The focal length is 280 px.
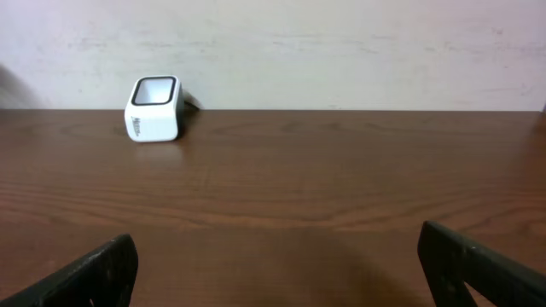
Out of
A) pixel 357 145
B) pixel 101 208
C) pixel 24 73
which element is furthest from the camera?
pixel 24 73

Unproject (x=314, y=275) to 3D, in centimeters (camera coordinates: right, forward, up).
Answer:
(4.2, 26.7, -11.9)

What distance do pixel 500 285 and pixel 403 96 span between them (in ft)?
1.892

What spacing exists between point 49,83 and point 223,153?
1.491 feet

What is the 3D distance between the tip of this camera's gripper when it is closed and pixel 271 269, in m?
0.195

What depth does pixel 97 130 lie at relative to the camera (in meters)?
0.535

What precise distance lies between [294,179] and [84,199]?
285mm

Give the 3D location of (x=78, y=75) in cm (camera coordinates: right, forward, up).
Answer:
(-41.1, 58.6, 16.4)

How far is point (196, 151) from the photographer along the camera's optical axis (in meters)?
0.464

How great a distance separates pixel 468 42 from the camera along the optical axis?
0.508 metres

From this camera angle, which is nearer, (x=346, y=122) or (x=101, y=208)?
(x=101, y=208)

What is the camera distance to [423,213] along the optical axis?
13.15 inches

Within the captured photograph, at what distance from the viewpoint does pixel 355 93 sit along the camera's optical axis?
57.3 centimetres

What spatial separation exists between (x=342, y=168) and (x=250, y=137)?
0.175 m

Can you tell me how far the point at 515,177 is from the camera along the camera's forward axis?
39.2 cm

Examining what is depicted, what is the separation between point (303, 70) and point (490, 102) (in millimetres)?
395

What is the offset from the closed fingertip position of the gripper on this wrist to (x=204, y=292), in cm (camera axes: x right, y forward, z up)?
(-6.1, 15.9, -9.4)

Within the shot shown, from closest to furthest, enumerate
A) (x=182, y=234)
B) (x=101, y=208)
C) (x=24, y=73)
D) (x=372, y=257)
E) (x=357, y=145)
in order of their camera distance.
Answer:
(x=372, y=257) < (x=182, y=234) < (x=101, y=208) < (x=357, y=145) < (x=24, y=73)

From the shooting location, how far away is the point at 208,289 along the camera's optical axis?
0.256 meters

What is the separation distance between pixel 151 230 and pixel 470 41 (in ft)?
2.025

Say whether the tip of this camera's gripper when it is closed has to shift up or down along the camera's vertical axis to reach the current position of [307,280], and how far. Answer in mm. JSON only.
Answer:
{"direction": "down", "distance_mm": 87}

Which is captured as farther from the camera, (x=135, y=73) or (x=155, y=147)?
(x=135, y=73)

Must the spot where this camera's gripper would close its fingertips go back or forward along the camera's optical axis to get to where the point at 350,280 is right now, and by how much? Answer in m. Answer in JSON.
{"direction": "forward", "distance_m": 0.167}

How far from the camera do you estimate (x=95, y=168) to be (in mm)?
426

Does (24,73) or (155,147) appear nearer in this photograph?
(155,147)

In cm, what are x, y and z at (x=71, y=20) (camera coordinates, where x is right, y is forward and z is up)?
(-38.4, 52.8, 25.4)

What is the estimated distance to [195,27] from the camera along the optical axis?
1.713ft
